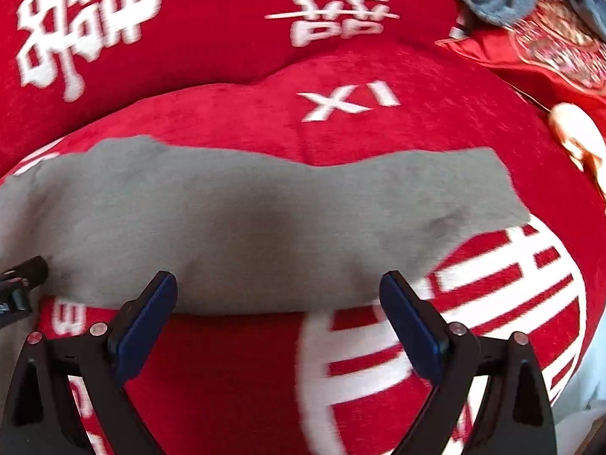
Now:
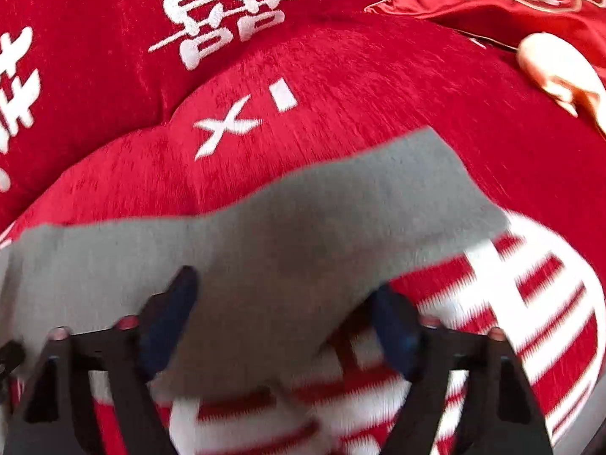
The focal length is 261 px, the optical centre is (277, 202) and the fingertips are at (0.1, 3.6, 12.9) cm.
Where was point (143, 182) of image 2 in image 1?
[253, 127]
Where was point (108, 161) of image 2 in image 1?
[206, 101]
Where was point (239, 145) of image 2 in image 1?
[349, 121]
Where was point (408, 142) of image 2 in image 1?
[479, 153]
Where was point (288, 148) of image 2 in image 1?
[393, 134]
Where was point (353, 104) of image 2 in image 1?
[438, 117]
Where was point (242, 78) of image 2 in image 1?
[341, 68]
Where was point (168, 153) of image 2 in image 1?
[276, 109]
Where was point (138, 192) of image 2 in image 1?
[250, 134]
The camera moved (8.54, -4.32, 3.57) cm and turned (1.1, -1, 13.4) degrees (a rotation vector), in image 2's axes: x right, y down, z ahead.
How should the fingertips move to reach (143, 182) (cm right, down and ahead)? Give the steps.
In image 1: (253, 127)
Lens distortion: too large to triangulate
Depth by eye: about 21.6 cm
Right of the camera: about -12.3 cm
Down from the camera: about -1.9 cm
Offset = (right, down, depth) - fingertips = (-12.3, -1.9, 21.6) - (0.1, 3.6, 12.9) = (-12.4, -5.5, 8.7) cm
Would the fingertips close on that exact spot? no
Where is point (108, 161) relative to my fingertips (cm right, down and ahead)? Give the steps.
In image 1: (206, 101)
Lens distortion: too large to triangulate
Depth by eye: about 24.4 cm
Right of the camera: about -19.0 cm
Down from the camera: about -4.5 cm
Offset = (right, down, depth) - fingertips = (-19.0, -4.5, 24.4) - (0.1, 3.6, 12.9) = (-19.1, -8.1, 11.5) cm
Would the fingertips close on that exact spot? no
